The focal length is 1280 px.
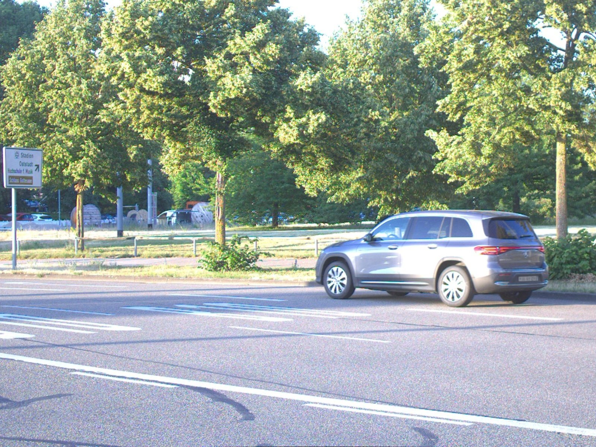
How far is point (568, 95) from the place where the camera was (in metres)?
24.8

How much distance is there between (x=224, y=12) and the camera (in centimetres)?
3349

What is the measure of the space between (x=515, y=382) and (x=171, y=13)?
73.9 feet

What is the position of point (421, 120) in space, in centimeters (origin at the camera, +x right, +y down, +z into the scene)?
(364, -301, 3761)

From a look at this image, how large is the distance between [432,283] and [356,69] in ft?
59.9

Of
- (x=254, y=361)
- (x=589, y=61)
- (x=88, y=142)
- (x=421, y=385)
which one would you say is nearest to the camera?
(x=421, y=385)

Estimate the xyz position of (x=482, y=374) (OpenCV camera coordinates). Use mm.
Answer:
(1788, 1454, 12319)

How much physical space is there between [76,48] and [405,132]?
12485 millimetres

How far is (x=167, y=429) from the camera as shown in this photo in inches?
358

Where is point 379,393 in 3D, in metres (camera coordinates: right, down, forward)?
(0.71, 1.46, 11.00)

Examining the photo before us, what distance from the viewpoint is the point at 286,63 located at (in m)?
32.3

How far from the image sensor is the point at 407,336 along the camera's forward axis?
645 inches

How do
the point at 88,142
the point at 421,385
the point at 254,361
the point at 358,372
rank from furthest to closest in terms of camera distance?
1. the point at 88,142
2. the point at 254,361
3. the point at 358,372
4. the point at 421,385

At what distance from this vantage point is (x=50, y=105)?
4588 cm

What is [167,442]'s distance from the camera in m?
8.53

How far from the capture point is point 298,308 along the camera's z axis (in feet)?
70.0

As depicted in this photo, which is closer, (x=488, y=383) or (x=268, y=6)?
(x=488, y=383)

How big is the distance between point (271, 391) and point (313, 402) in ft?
2.53

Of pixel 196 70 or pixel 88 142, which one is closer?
pixel 196 70

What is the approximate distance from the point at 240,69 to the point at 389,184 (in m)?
8.37

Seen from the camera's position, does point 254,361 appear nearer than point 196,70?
Yes

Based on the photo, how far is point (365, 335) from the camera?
16.4 metres

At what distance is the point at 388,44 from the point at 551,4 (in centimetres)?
1413
